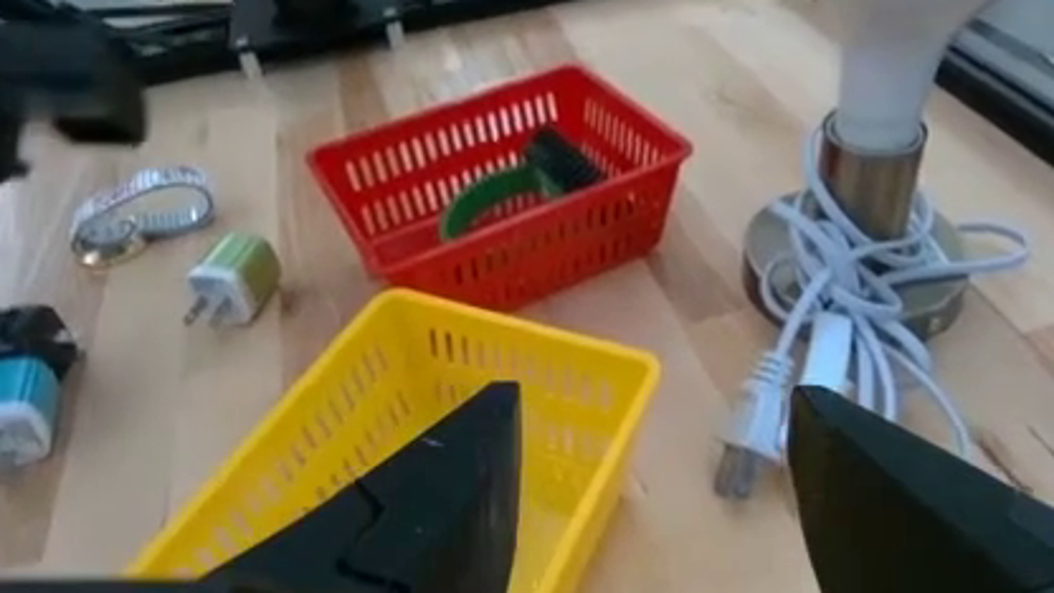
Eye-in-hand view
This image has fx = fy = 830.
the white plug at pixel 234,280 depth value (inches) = 15
